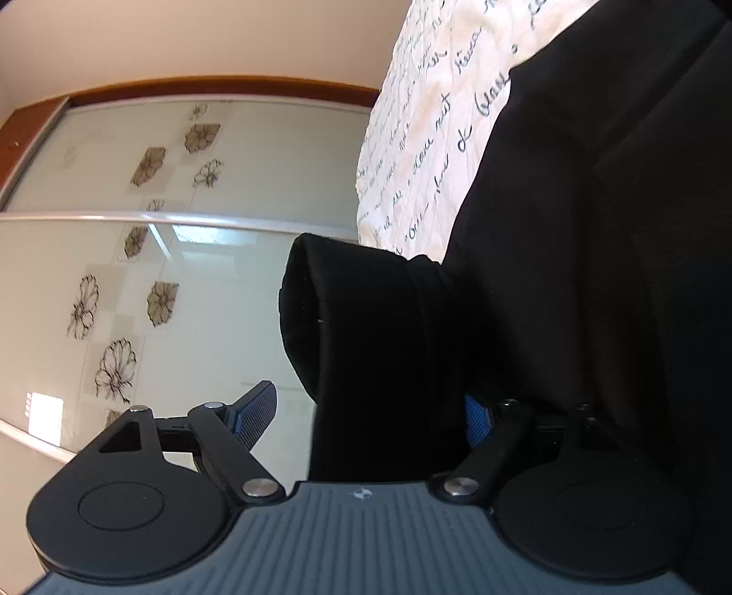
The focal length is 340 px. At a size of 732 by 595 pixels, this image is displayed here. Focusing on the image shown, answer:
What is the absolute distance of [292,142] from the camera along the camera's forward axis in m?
1.16

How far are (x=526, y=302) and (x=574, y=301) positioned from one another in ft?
0.07

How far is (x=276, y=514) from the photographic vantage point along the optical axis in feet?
0.16

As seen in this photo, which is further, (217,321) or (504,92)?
(217,321)

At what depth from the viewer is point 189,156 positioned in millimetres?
1049

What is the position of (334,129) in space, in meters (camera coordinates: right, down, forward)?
(-0.120, -0.713, 1.227)

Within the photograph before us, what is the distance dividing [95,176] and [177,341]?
0.84m

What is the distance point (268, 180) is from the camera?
1058 millimetres

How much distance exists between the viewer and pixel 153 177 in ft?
3.24

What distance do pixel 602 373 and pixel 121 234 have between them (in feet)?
3.83

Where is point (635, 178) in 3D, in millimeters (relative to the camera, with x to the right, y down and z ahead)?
(74, -35, 66)

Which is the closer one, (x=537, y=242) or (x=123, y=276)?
(x=537, y=242)

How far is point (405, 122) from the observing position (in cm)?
36.0

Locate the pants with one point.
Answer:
(366, 311)

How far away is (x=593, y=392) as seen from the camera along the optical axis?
0.296ft

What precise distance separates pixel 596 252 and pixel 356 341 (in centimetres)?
8.2

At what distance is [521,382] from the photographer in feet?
0.38

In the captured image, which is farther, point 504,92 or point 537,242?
point 504,92
